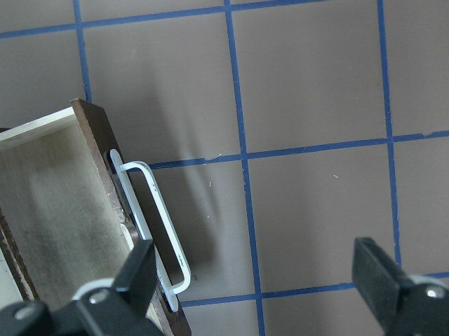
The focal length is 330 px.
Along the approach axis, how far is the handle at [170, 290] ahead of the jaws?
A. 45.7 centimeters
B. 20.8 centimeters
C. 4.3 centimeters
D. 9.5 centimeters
B
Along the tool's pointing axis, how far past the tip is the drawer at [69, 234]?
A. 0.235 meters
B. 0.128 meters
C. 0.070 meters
A
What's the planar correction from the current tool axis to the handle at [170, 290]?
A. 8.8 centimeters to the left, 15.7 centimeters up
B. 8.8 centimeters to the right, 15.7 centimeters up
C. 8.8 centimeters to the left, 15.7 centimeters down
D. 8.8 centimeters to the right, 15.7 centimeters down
C
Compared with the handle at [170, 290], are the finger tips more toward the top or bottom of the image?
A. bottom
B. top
B
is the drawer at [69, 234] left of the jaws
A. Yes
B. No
A
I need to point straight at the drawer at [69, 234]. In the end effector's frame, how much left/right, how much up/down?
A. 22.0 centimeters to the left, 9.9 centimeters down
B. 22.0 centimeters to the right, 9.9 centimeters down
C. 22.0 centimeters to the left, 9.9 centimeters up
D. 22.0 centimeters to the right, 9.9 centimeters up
A
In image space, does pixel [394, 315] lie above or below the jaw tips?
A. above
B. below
B
